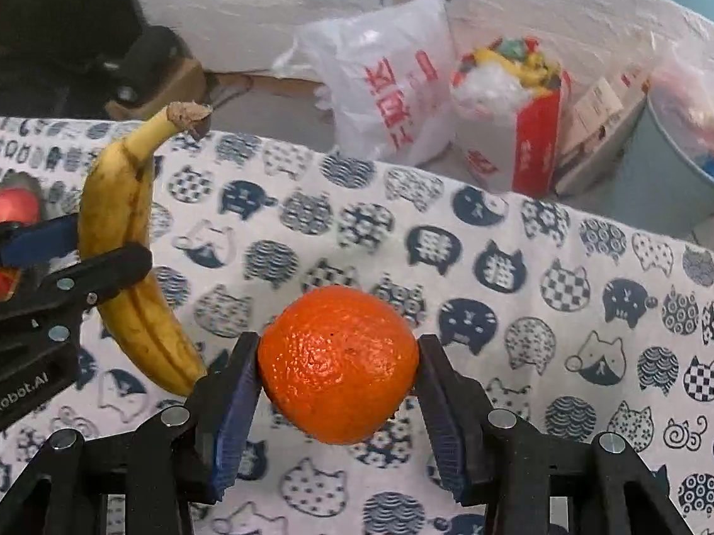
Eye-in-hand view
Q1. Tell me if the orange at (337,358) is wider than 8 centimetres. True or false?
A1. False.

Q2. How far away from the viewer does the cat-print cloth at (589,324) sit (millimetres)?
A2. Its depth is about 223 millimetres.

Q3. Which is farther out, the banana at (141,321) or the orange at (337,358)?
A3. The banana is farther.

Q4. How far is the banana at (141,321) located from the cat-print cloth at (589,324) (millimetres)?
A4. Looks like 273 millimetres.

